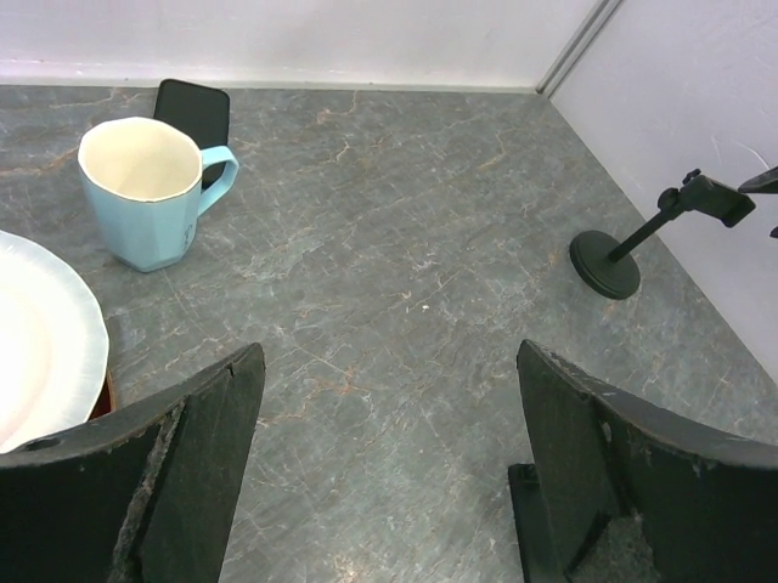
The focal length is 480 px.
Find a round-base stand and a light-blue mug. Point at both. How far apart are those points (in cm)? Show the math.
Round-base stand: at (614, 279), depth ~ 65.4 cm
Light-blue mug: at (141, 167), depth ~ 38.5 cm
Gap across the image ~ 51.5 cm
Depth gap = 65.4 - 38.5 = 26.9 cm
Straight-line distance = sqrt(gap across the image**2 + depth gap**2) = sqrt(51.5**2 + 26.9**2) = 58.1 cm
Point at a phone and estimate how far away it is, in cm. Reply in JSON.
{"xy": [196, 109], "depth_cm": 52.9}
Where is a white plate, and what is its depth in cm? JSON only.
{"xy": [52, 328], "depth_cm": 31.6}
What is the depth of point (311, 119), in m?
0.610
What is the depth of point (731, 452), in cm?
6.3
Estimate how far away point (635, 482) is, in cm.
7.6
